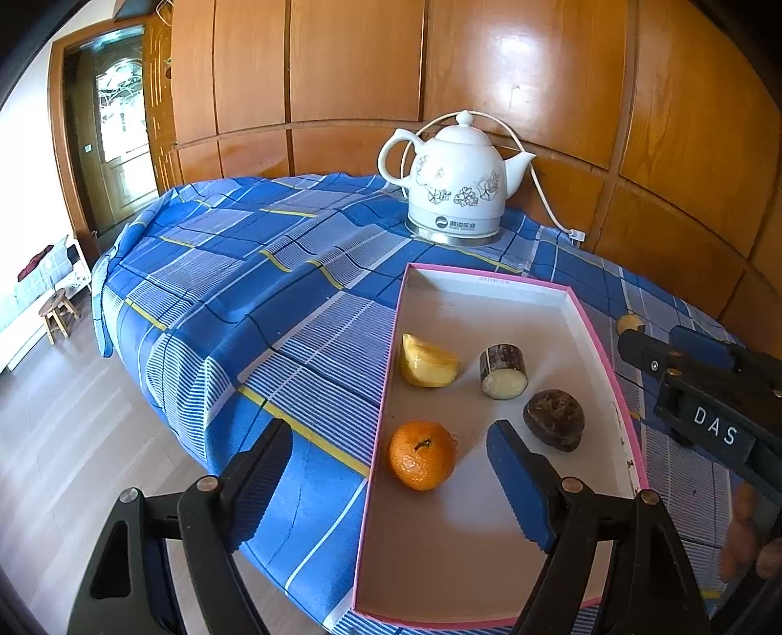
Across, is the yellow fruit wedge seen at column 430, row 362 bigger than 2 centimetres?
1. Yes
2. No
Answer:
1.
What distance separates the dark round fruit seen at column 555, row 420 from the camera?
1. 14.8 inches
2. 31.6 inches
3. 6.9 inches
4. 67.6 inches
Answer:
3.
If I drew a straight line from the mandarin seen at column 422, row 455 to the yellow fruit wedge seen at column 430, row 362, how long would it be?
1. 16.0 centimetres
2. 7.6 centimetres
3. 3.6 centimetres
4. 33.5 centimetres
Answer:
2.
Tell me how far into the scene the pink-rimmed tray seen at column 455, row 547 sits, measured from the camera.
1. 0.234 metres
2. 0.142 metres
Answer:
2.
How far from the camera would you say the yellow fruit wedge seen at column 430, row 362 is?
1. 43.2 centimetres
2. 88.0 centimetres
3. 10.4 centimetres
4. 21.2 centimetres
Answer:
4.
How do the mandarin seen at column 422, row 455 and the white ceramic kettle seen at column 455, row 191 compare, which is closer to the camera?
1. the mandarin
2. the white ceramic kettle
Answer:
1.
